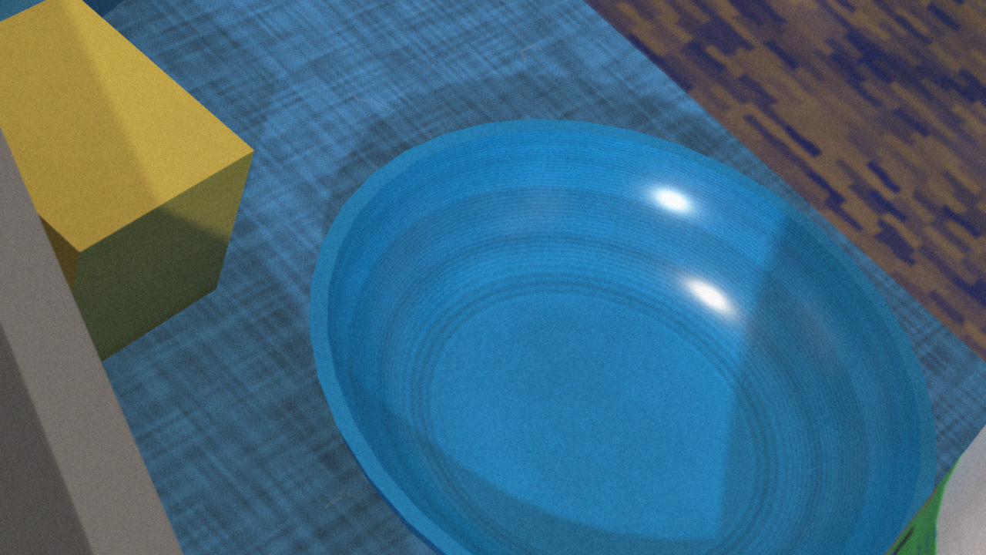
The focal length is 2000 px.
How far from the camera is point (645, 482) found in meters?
0.35

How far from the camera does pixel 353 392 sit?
1.095ft

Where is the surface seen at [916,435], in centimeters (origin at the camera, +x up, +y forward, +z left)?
(-2.8, 35.1, -7.4)

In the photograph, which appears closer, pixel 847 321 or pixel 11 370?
pixel 11 370

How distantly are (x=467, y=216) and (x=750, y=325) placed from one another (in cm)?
5.8

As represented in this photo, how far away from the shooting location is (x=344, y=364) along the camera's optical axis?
1.099 ft

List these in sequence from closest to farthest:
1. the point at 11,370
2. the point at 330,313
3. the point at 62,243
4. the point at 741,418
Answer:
the point at 11,370 → the point at 62,243 → the point at 330,313 → the point at 741,418

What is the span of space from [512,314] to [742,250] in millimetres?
47

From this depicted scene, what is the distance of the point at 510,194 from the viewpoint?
37.5 cm

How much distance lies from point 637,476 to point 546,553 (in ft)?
0.09

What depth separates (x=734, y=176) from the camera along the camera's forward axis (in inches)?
14.99

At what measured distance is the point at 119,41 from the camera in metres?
0.34

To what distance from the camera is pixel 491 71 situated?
1.372 feet

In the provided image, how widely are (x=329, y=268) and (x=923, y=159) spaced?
5.422 feet

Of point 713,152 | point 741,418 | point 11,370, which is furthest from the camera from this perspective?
point 713,152

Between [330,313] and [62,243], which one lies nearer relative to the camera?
[62,243]

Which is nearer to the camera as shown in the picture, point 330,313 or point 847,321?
point 330,313

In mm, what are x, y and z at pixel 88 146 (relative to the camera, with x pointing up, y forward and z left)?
(21, 323, 65)

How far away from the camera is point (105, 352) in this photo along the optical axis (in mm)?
341

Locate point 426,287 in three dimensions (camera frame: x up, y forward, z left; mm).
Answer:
(-2, 363, 12)

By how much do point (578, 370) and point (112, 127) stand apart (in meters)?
0.10

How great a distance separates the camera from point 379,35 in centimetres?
41.6

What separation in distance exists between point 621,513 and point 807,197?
1523 millimetres
